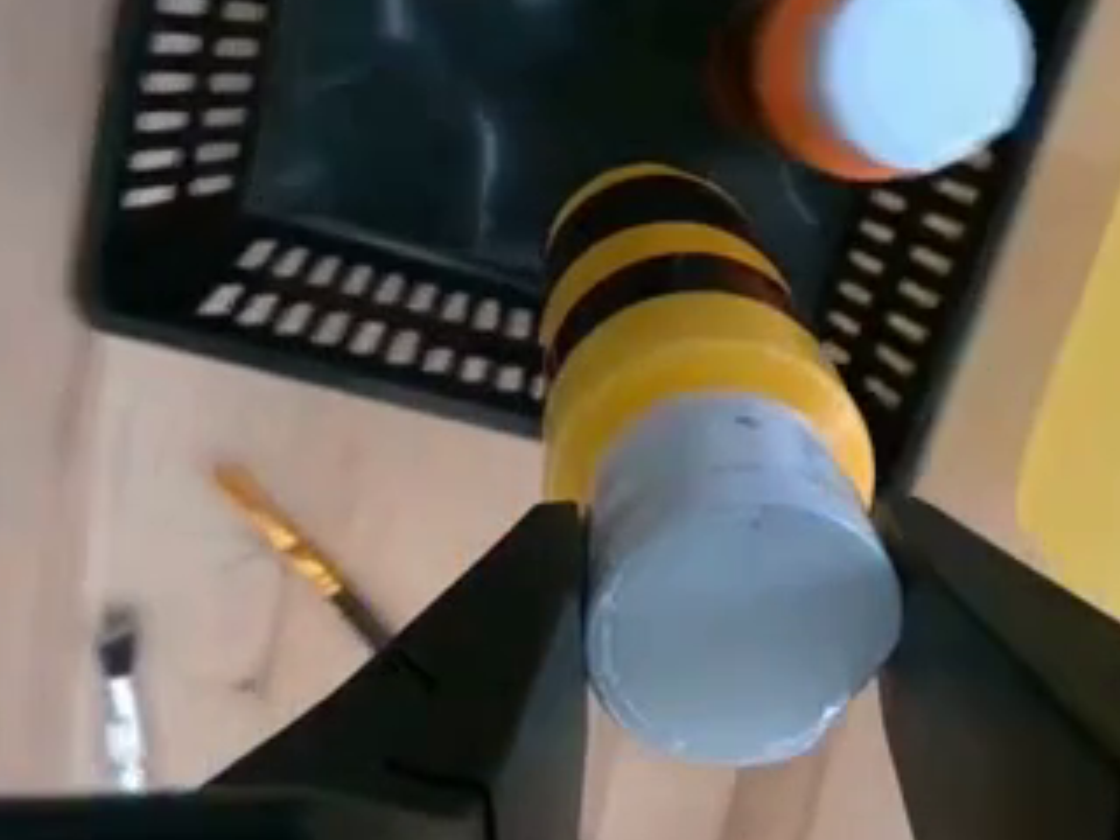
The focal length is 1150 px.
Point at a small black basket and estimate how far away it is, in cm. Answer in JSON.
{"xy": [295, 295], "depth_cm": 21.9}
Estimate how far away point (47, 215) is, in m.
0.24
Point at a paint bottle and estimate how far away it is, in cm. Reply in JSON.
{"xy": [708, 453], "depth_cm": 9.8}
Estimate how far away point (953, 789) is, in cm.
8.4
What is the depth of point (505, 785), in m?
0.06
